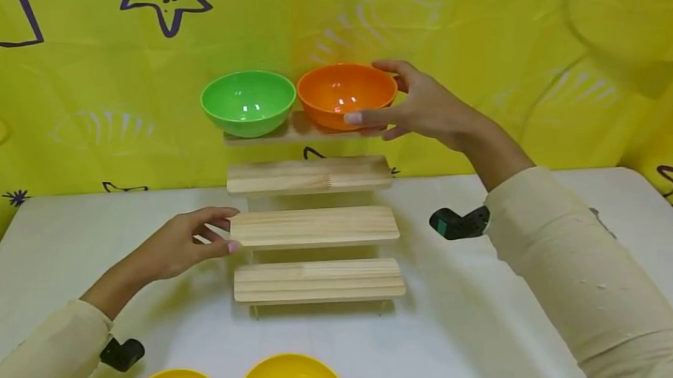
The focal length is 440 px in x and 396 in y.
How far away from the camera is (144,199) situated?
2.237 feet

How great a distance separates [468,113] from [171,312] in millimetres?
433

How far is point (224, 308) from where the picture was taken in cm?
56.5

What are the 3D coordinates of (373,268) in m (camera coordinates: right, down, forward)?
(0.042, 0.105, 0.559)

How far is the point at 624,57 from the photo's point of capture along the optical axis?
0.612m

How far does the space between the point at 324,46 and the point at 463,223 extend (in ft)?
0.884

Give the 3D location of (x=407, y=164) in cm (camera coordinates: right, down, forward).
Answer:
(10.7, -4.2, 72.8)

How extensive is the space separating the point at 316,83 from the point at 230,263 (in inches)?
11.58

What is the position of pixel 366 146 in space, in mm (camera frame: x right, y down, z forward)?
(43, -72, 694)

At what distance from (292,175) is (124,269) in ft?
0.759

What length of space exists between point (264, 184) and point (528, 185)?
272 mm

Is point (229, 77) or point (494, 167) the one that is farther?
point (229, 77)

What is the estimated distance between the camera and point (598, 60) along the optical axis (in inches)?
24.33

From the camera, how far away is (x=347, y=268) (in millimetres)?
554

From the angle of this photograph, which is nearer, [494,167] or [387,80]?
[494,167]

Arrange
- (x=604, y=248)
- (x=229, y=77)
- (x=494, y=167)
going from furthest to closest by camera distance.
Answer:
(x=229, y=77), (x=494, y=167), (x=604, y=248)

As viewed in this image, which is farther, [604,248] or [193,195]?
[193,195]

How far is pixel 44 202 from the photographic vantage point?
0.664 meters

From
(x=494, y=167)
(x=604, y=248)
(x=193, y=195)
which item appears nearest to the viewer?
(x=604, y=248)

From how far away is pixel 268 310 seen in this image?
1.833ft

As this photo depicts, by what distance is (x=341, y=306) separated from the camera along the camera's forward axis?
0.579 m

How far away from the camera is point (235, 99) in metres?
0.523

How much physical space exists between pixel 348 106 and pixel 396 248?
233 mm
